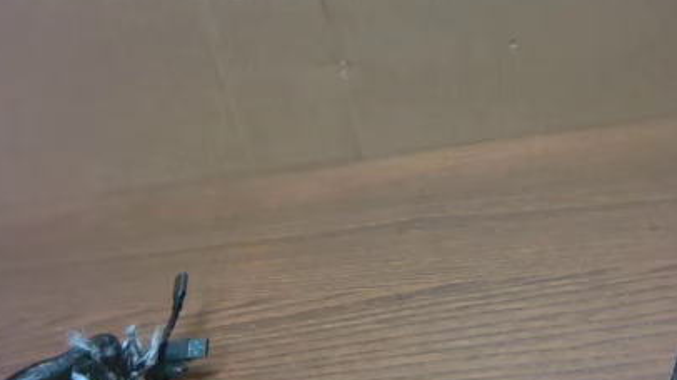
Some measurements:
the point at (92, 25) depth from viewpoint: 67 cm.
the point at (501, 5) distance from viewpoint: 55 cm.
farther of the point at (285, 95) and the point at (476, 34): The point at (285, 95).
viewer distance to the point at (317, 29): 61 cm.
